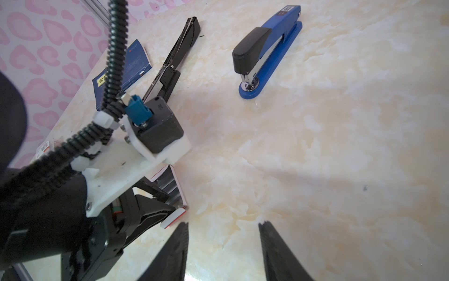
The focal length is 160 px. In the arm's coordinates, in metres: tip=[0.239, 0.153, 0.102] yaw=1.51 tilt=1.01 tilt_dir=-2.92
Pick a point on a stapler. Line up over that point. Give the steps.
Stapler: pixel (259, 52)
Where the gripper would land: (257, 229)
Gap right in the picture ≈ 0.036 m
Gap up in the picture ≈ 0.194 m
Picture right, in the arm's axes = (cos(yaw), sin(yaw)) = (cos(1.51), sin(1.51)) = (0.061, 0.998)
Picture up, in the arm's axes = (-sin(yaw), cos(yaw)) = (-0.998, 0.061)
Move = gap right × picture right + gap up × picture up = 0.036 × (0.061, 0.998) + 0.194 × (-0.998, 0.061) = (-0.191, 0.048) m
Target = tip + move = (0.239, 0.153) + (-0.191, 0.048) = (0.048, 0.201) m
Length of the move = √((-0.191)² + 0.048²) = 0.197 m
Already lined up (within 0.02 m)? 0.197 ≥ 0.02, so no
